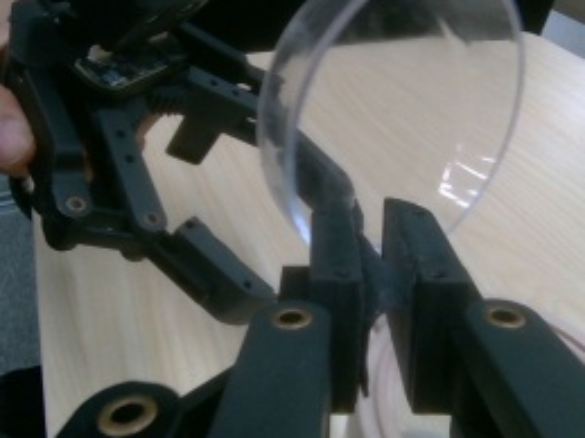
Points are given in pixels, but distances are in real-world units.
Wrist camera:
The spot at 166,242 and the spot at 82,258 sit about 137 millimetres from each other.
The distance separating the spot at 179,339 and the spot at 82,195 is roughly 107 millimetres.
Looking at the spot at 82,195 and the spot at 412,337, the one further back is the spot at 82,195.
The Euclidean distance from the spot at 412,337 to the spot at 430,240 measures 19 millimetres.
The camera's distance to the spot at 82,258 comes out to 277 millimetres.
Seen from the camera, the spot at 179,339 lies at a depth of 240 millimetres.
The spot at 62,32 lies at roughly 170 millimetres from the camera.
